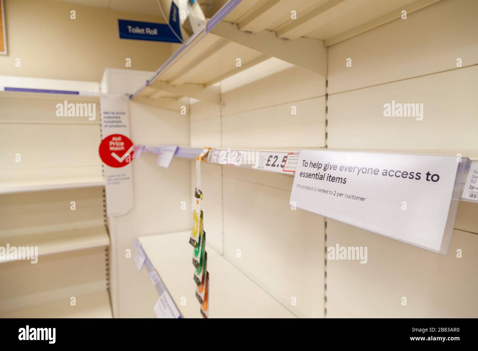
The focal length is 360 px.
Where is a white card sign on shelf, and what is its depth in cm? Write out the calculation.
Location: (382, 193)
Edge pixels: (294, 176), (456, 207)
Apparent span = √((456 - 294)² + (207 - 176)²) = 165 px
True span ≈ 17.8 cm
Distance = focal length × true span / apparent span = 360 × 17.8 / 165 = 38.8 cm
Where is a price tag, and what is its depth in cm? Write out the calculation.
Location: (273, 161)
Edge pixels: (256, 162), (296, 161)
Apparent span = √((296 - 256)² + (162 - 161)²) = 40 px
True span ≈ 6.2 cm
Distance = focal length × true span / apparent span = 360 × 6.2 / 40 = 55.8 cm
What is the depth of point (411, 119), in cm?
53.3
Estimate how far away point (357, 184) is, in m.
0.42
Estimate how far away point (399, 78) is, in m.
0.55
